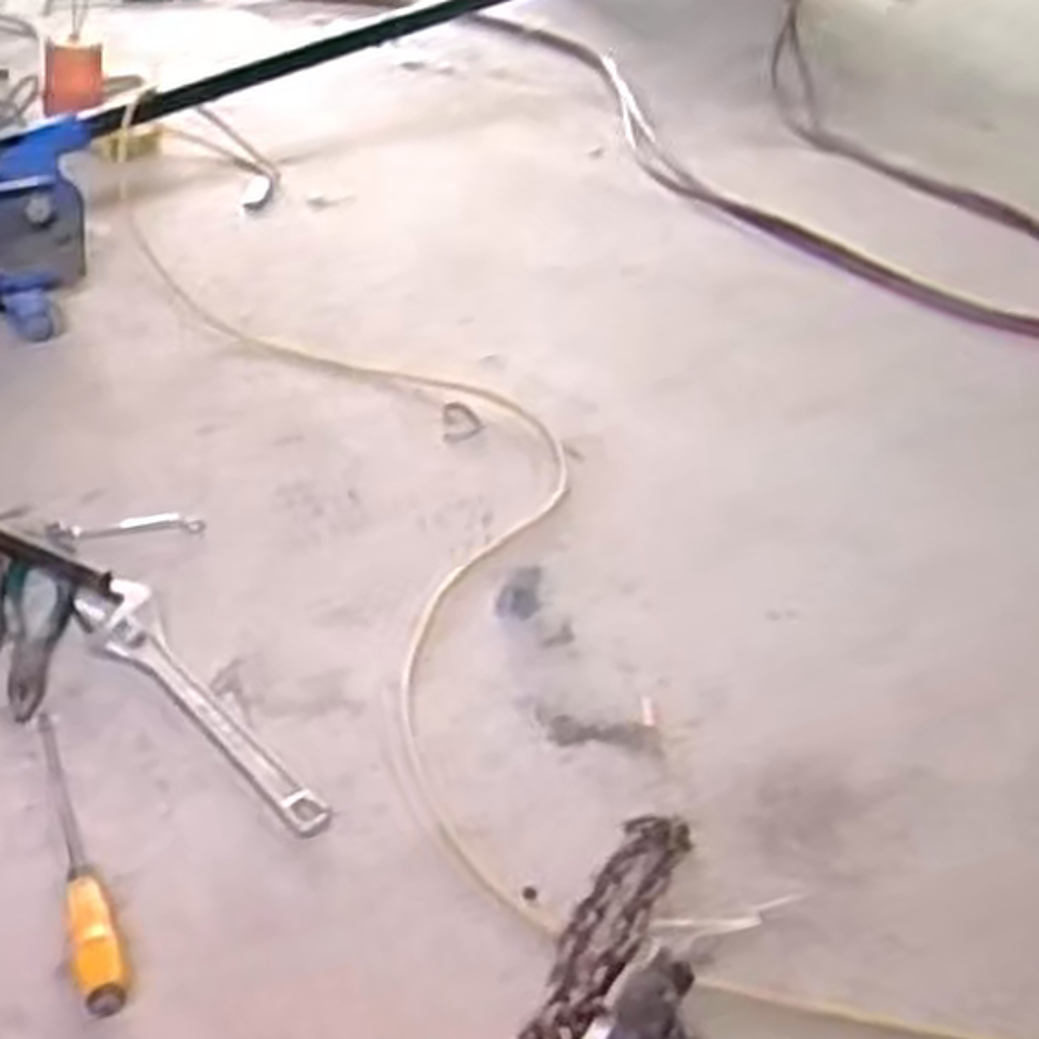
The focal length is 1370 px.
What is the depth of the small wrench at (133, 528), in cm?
124.0
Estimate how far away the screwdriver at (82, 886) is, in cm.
93.5
